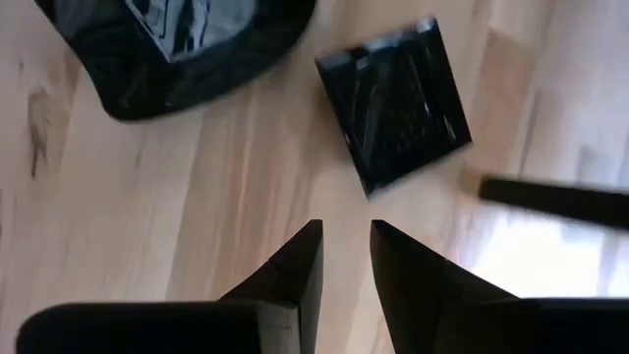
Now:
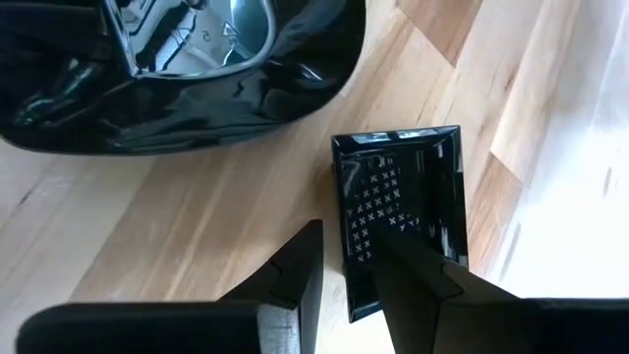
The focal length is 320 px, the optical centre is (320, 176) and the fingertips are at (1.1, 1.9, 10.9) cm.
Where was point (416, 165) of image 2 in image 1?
[411, 68]
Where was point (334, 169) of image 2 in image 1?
[327, 93]
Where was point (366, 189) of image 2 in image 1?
[368, 102]
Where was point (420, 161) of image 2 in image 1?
[413, 63]
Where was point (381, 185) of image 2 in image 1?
[382, 93]
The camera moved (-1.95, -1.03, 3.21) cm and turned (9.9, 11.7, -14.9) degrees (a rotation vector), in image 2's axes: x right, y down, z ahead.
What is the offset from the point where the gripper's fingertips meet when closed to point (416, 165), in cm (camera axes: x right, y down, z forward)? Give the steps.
In image 1: (411, 68)
Lens distortion: small
Without the rotation = (411, 68) rotated by (-9.9, -11.7, 14.9) degrees = (358, 146)
Parallax in x = 358 - 416 = -58 px
Pixels from centre = 358 - 320 = 38 px
Depth = (focal length · move right - pixels from centre · move ahead) / parallax = (320 · (-1.95) - 38 · 3.21) / (-58) = (-624 - 121.98) / (-58) = -745.98 / (-58) = 12.9 cm
Right of the camera = (x - centre x) · depth / focal length = (416 - 320) · 12.9 / 320 = 3.9 cm
Down from the camera = (y - centre y) · depth / focal length = (165 - 176) · 12.9 / 320 = -0.4 cm
From the fingertips = (right, down, depth) - fingertips = (3.9, -0.4, 12.9) - (1.1, 1.9, 10.9) = (2.8, -2.3, 2.0) cm
Between the fingers? no
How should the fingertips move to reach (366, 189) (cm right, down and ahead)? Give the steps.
In image 1: (368, 102)
Lens distortion: small
Without the rotation = (368, 102) rotated by (-9.9, -11.7, 14.9) degrees = (312, 165)
Parallax in x = 312 - 366 = -54 px
Pixels from centre = 312 - 320 = -8 px
Depth = (focal length · move right - pixels from centre · move ahead) / parallax = (320 · (-1.95) - (-8) · 3.21) / (-54) = (-624 - (-25.68)) / (-54) = -598.32 / (-54) = 11.1 cm
Right of the camera = (x - centre x) · depth / focal length = (366 - 320) · 11.1 / 320 = 1.6 cm
Down from the camera = (y - centre y) · depth / focal length = (189 - 176) · 11.1 / 320 = 0.5 cm
From the fingertips = (right, down, depth) - fingertips = (1.6, 0.5, 11.1) - (1.1, 1.9, 10.9) = (0.5, -1.4, 0.2) cm
Between the fingers? maybe
